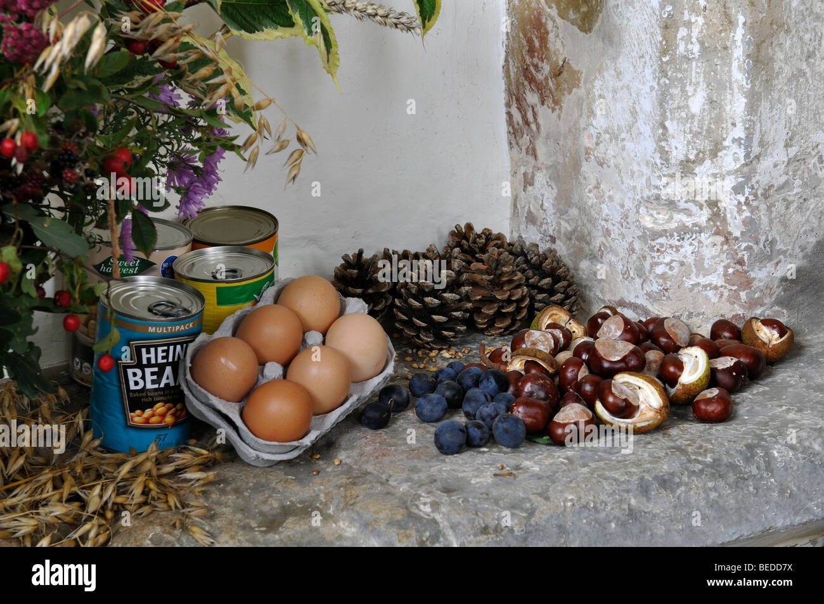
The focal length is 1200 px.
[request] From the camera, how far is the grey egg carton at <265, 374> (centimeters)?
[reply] About 86.9 centimeters from the camera.
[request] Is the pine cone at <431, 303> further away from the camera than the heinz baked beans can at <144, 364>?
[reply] yes
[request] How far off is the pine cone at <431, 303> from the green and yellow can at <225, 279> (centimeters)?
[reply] About 21.2 centimeters apart.
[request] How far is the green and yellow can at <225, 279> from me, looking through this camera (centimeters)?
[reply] 89.8 centimeters from the camera.
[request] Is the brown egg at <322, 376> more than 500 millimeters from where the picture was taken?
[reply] yes
